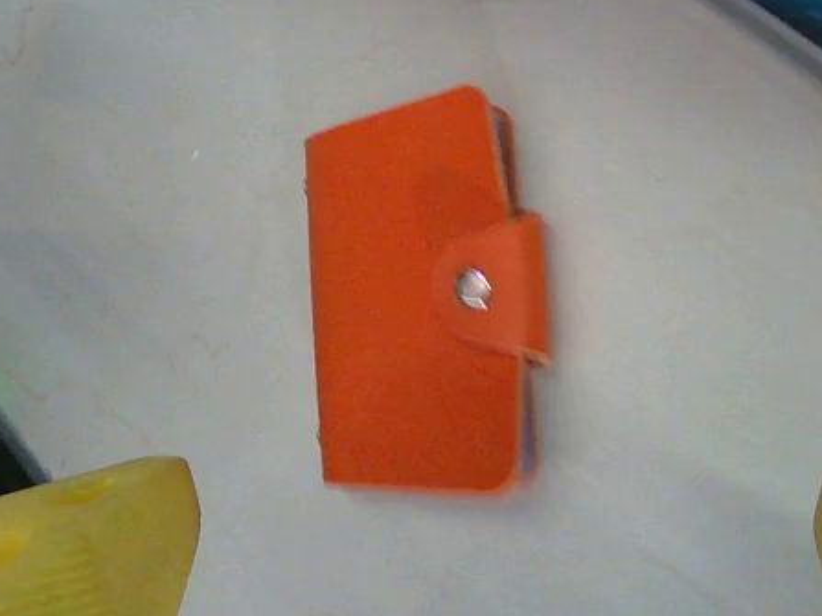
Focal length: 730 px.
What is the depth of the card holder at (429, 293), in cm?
18.6
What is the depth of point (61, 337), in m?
0.319
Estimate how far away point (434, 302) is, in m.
0.184
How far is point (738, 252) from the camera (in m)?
0.162
